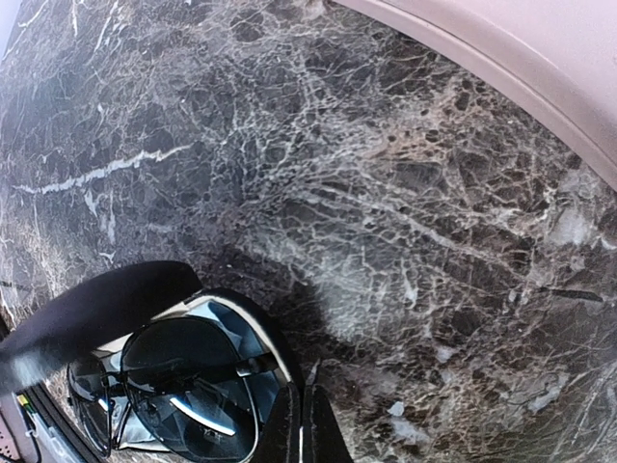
Operator: What's the as-the-crow-flies distance from point column 495, row 286 to point column 285, row 353 (cm)? Round it. Write numbers in words.
Robot: Six centimetres.
Operator: Quick one: depth of point column 392, row 321 (cm)? Round it. Write numbers in words.
Robot: Nine centimetres.
Operator: How far from the camera would you say point column 71, row 271 is (cm)? Round it. Write numbers in words.
Robot: Eighteen centimetres.
